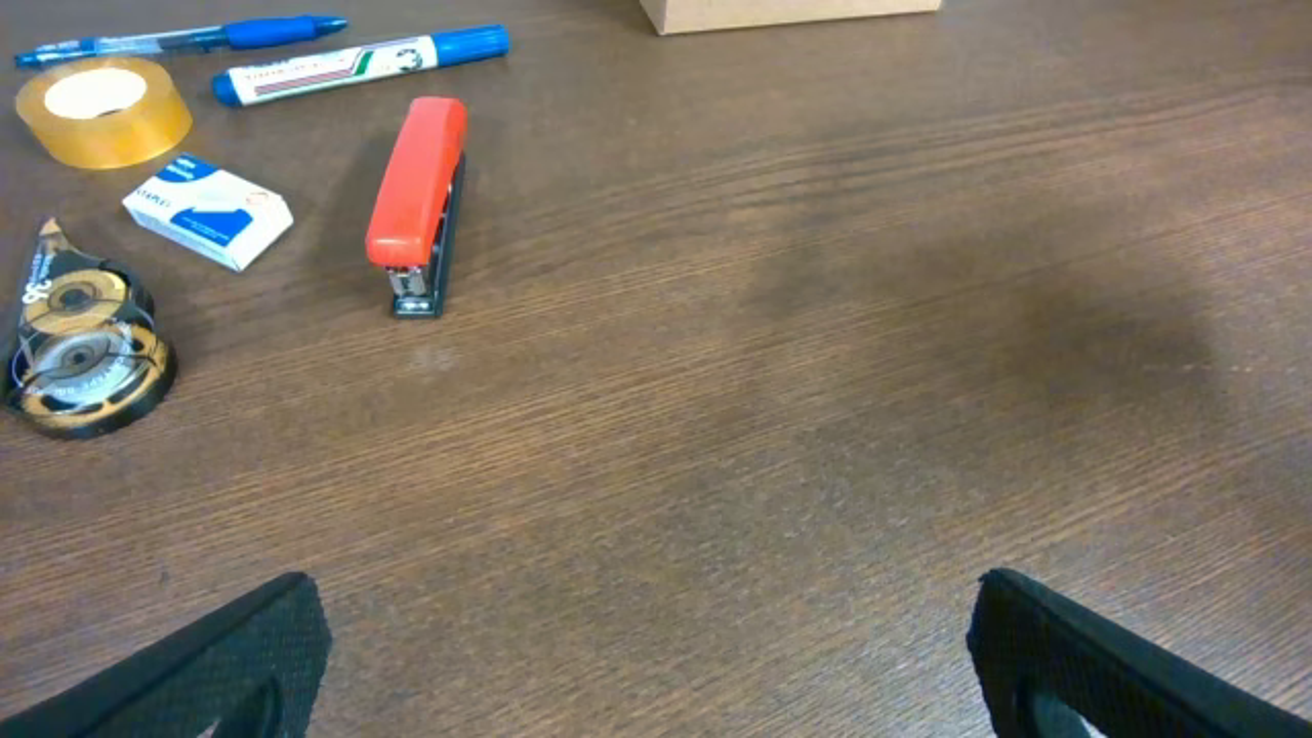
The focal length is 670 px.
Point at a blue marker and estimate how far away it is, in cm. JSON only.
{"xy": [249, 85], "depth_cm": 29.9}
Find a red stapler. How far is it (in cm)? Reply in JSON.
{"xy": [413, 226], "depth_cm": 22.0}
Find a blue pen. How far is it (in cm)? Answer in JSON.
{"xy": [267, 31], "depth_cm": 32.9}
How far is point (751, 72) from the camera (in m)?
0.364
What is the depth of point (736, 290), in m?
0.272
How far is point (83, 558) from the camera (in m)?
0.190
